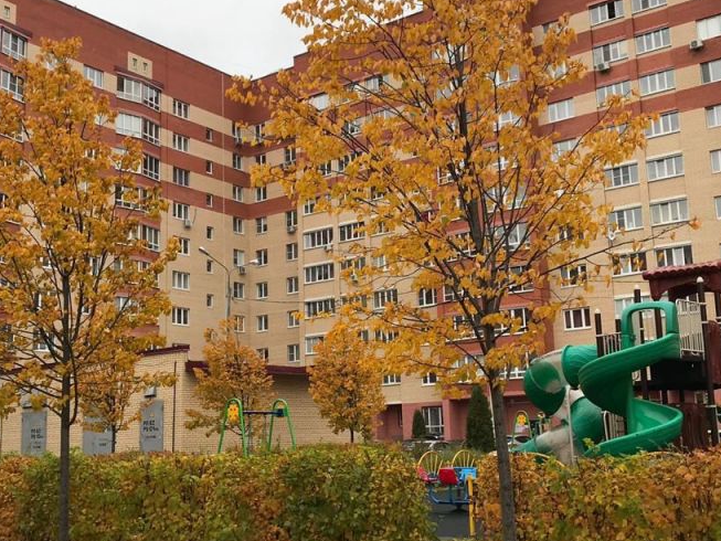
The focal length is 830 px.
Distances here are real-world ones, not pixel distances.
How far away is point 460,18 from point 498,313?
3012 millimetres

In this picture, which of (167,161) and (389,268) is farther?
(167,161)

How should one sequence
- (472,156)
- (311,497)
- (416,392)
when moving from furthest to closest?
(416,392), (311,497), (472,156)

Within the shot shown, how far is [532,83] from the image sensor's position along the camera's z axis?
8.63 m

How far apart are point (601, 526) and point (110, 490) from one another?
668cm

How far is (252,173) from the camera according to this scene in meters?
8.82

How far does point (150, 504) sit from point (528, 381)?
10460 millimetres

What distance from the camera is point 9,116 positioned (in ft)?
37.4

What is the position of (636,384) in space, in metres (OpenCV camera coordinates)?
(6.28, 2.59, 19.00)

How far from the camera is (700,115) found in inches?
1718

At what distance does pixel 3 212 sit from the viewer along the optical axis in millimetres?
10677

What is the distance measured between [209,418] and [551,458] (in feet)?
86.0

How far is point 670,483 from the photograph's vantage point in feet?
26.7

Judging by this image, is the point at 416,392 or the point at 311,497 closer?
the point at 311,497

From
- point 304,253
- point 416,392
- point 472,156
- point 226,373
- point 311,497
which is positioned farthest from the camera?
point 304,253

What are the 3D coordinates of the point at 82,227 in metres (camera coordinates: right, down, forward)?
(-3.74, -0.57, 11.24)

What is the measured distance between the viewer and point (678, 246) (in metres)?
43.3

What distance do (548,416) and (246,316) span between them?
43232 millimetres

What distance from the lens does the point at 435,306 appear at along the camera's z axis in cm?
4899

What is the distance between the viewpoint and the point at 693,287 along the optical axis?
68.2 ft

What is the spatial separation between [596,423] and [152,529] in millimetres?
11686

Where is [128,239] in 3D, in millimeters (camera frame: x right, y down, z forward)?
(-3169, -433, 11431)
